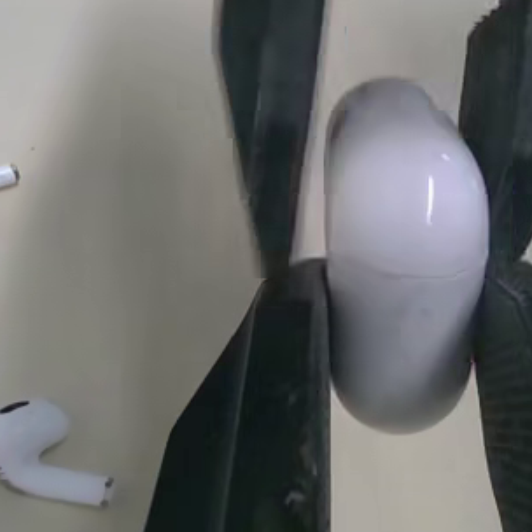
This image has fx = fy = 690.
Query: I'm curious how wide the white earbud case is.
Result: about 1.9 centimetres
Query: Depth of the white earbud case from the viewer?
Result: about 7.5 centimetres
Query: The white earbud case, length end to end?
Result: about 4.5 centimetres
